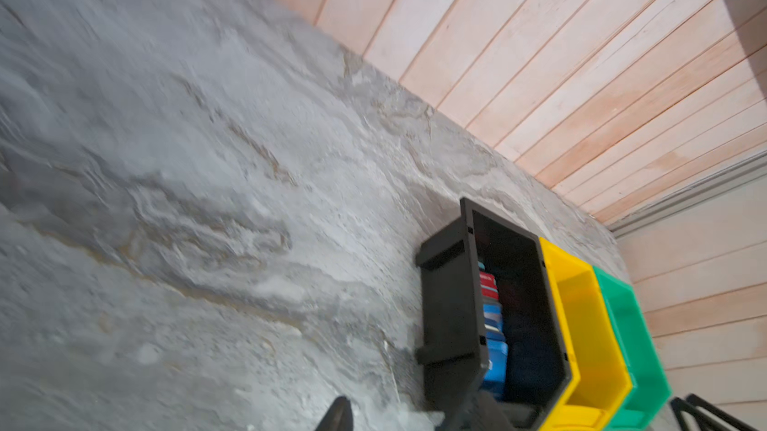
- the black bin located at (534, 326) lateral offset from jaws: Right: 130 millimetres
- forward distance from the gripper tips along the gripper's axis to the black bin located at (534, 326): 180 millimetres
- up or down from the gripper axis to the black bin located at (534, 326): Down
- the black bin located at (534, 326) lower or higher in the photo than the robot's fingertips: Higher
